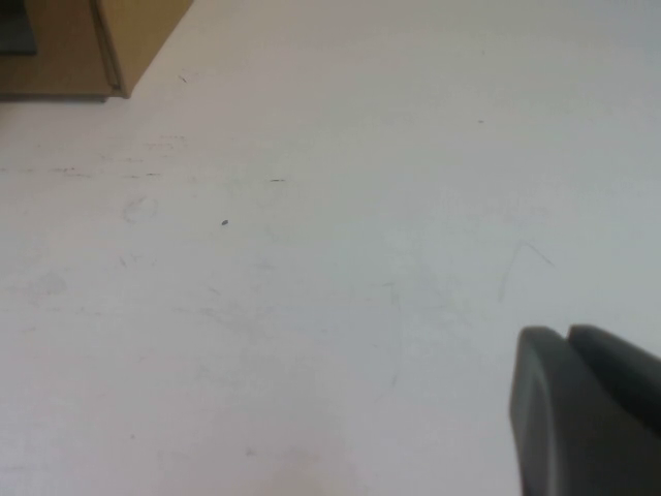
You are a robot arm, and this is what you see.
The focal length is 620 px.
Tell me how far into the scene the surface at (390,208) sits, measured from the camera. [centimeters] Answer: 35.0cm
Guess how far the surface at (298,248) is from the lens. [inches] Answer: 12.9in
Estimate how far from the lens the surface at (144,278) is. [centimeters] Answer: 31.3cm
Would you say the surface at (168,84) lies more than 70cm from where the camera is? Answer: no
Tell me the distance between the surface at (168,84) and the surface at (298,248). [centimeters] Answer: 21.3cm
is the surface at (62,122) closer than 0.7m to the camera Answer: yes
